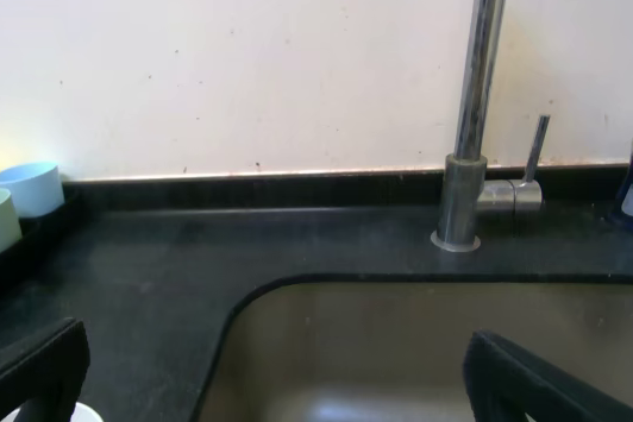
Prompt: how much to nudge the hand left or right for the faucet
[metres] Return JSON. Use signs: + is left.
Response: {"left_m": -0.180}

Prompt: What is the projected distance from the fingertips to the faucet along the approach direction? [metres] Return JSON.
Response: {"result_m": 0.264}

